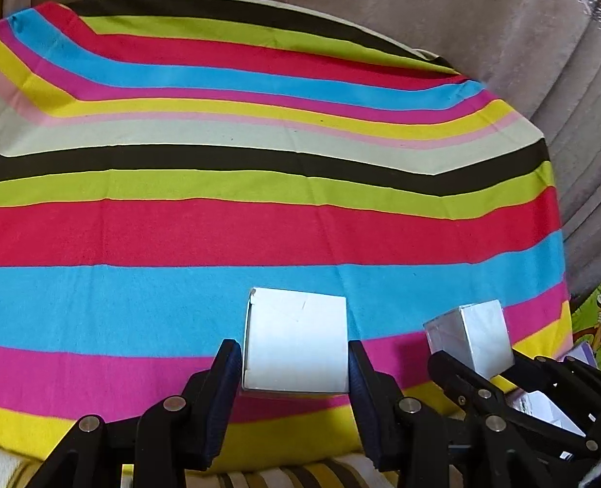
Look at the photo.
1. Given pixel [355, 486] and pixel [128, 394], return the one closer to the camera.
Pixel [355, 486]
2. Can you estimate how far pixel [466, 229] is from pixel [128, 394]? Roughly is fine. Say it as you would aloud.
Three hundred seventy-seven millimetres
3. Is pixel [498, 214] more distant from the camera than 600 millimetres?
No
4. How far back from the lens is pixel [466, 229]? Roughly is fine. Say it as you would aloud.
Three hundred thirty-one millimetres
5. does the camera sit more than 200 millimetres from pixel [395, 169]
Yes
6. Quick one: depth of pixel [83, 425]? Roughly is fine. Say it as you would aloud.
Fifty-four millimetres
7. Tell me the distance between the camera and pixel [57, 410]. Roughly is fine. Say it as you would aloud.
One hundred five millimetres
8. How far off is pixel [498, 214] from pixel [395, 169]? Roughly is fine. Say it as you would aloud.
One hundred fifty-seven millimetres
